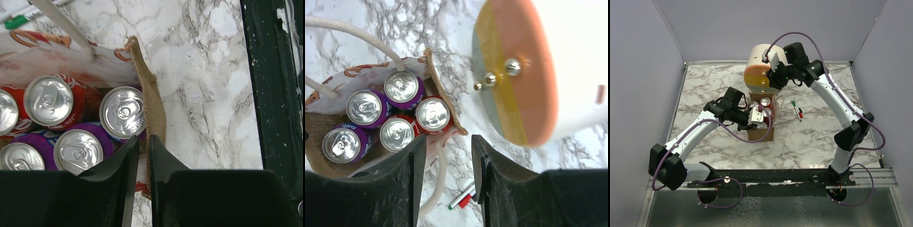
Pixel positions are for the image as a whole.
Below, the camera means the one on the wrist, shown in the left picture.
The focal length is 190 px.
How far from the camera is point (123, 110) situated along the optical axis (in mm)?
188

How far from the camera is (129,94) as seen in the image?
189 mm

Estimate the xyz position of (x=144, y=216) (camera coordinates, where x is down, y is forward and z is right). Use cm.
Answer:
(16.4, 30.1, -1.4)

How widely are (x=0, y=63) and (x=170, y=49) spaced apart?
0.23 m

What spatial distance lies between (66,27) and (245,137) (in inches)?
10.89

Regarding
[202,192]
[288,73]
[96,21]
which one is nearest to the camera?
[202,192]

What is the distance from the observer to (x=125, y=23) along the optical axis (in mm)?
310

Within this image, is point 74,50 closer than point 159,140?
No

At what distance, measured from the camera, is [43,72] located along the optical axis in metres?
0.23

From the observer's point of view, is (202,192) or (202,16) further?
(202,16)

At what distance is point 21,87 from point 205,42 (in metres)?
0.27

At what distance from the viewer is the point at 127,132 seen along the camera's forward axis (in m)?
0.19

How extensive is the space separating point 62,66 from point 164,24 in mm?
176

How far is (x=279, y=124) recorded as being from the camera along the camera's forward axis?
0.934 feet

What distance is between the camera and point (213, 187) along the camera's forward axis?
32 mm

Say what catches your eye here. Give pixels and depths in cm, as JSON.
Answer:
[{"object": "purple can", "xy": [124, 112], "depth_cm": 18.7}, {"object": "black rail", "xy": [275, 86], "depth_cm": 28.6}]

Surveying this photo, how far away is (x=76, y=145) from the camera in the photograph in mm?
194

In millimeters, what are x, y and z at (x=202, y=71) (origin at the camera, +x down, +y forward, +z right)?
(-72, 297, 79)
